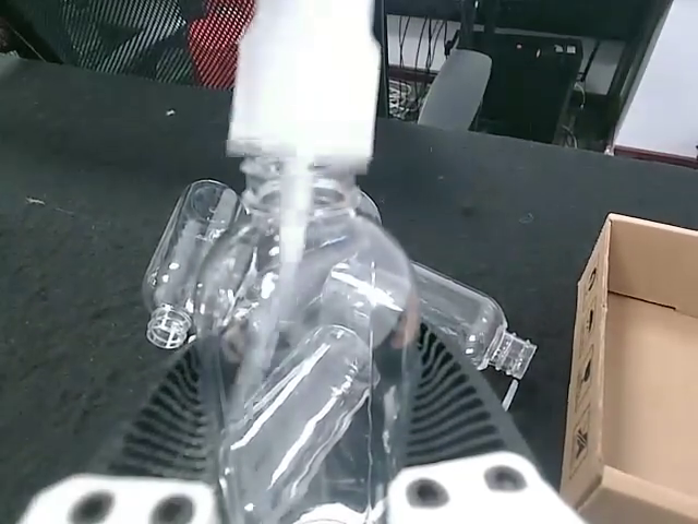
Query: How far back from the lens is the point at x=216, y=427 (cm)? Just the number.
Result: 9.6
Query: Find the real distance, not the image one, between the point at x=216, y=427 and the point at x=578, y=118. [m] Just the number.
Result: 1.602
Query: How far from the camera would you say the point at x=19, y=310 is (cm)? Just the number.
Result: 27.5
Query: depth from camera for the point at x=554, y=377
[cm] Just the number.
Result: 25.2
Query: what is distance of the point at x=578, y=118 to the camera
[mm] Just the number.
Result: 1471
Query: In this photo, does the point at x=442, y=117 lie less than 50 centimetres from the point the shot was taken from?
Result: no
